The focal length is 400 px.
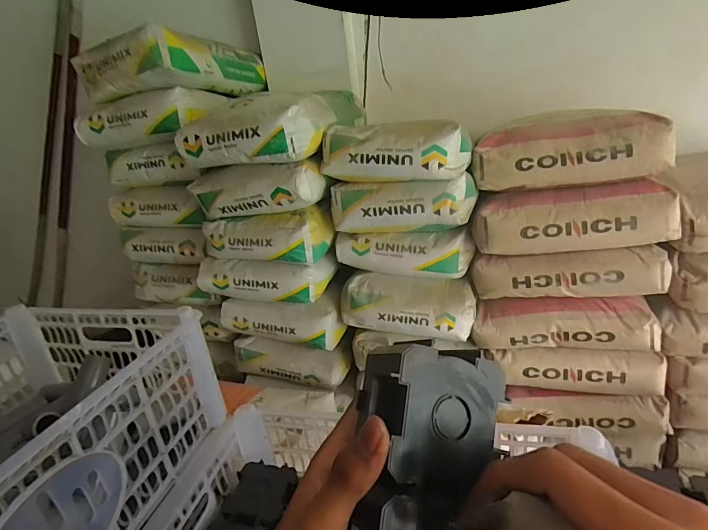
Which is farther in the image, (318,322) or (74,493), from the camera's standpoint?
(318,322)

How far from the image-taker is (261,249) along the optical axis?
1.045 meters

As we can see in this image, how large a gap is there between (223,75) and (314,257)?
25.99 inches

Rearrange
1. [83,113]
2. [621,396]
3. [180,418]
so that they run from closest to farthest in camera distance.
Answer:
[180,418] < [621,396] < [83,113]

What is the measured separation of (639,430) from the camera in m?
1.004

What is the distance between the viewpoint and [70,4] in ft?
5.503

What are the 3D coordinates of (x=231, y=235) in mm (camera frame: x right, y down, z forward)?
(-324, -79, 1068)

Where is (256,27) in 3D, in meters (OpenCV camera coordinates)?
(-0.337, -0.822, 1.390)

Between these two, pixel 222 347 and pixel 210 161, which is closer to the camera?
pixel 210 161

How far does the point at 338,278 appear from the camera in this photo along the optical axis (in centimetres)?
115.0

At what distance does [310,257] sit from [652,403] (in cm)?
91.5

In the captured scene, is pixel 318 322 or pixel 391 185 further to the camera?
pixel 318 322

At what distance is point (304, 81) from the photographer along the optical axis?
148.5cm

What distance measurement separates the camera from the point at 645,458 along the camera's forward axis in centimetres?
102.0

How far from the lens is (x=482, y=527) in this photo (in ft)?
0.546

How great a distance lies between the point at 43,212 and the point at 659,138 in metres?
2.601

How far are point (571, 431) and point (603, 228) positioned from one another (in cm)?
60.7

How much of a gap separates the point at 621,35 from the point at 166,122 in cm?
139.9

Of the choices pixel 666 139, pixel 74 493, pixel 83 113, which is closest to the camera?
pixel 74 493

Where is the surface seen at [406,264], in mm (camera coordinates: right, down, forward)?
(135, -2, 1035)

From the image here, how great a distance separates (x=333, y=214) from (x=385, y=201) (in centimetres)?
15.5

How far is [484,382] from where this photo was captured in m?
0.218

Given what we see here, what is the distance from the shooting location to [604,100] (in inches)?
52.65
